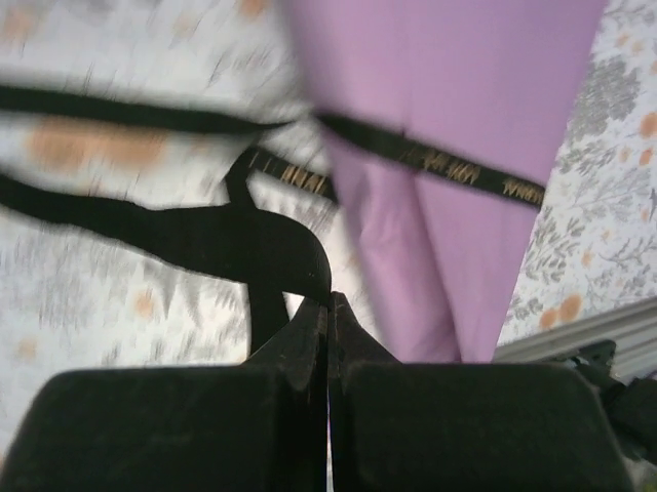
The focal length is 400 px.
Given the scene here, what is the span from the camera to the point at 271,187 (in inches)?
12.26

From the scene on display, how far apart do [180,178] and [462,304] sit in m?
0.253

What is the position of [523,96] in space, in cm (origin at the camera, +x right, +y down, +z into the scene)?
(16.8, -12.7, 33.7)

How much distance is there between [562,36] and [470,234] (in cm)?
18.5

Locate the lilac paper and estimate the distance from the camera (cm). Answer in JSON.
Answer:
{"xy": [462, 73], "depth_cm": 29.7}

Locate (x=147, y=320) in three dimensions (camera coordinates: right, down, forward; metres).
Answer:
(-0.132, 0.055, 0.299)

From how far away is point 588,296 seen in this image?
1.726 ft

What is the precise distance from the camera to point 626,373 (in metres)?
0.623

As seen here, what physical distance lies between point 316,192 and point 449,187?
0.355 feet

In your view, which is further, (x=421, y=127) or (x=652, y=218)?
(x=652, y=218)

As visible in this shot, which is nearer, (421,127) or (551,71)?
(421,127)

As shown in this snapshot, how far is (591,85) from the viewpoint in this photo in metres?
0.427

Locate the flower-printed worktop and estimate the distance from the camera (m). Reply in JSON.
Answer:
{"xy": [114, 62], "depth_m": 0.249}

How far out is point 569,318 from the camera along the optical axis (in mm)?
520

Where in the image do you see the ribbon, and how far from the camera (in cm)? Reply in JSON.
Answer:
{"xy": [431, 159], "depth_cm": 30.6}

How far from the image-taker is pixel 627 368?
0.620 m

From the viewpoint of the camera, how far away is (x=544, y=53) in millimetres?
335

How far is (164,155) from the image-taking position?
0.902 ft

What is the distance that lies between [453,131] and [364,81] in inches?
3.48

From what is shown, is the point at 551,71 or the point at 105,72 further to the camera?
the point at 551,71
